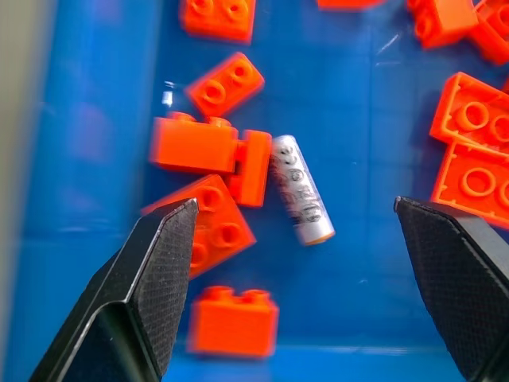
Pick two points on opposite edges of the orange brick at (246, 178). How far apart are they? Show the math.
True span ≈ 3.2 cm
Edge pixels: (243, 205), (254, 131)
Apparent span = √((254 - 243)² + (205 - 131)²) = 75 px
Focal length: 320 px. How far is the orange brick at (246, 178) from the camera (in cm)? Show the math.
Depth = focal length × true span / apparent span = 320 × 3.2 / 75 = 13.7 cm
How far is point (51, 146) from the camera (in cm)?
8.3
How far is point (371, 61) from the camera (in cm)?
15.8
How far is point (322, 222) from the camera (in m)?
0.136
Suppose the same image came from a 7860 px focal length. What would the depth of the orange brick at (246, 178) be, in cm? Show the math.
Depth = focal length × true span / apparent span = 7860 × 3.2 / 75 = 335.4 cm
